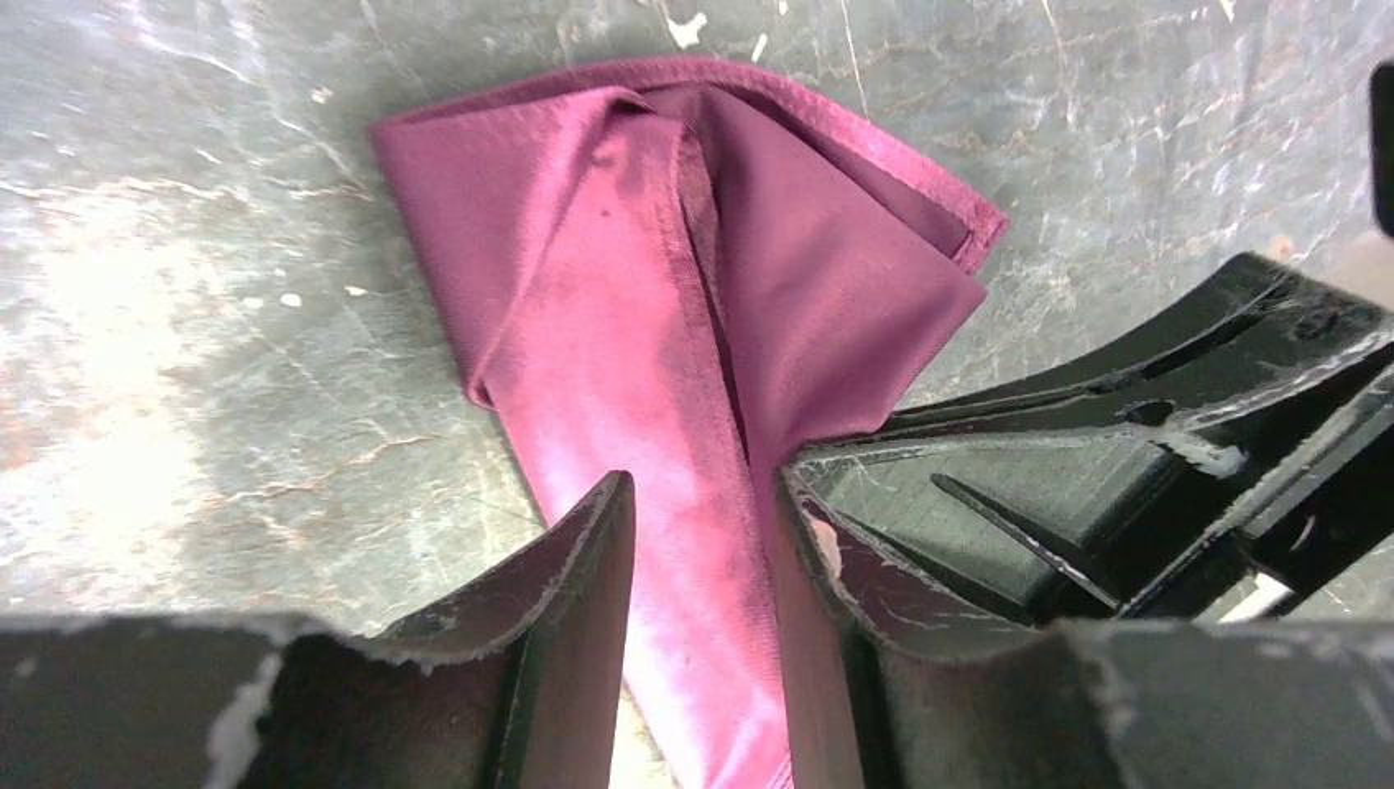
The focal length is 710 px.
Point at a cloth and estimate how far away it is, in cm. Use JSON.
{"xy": [699, 253], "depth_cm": 17.7}
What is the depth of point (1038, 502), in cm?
16.5
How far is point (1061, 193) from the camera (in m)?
0.272
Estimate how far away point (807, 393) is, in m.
0.173
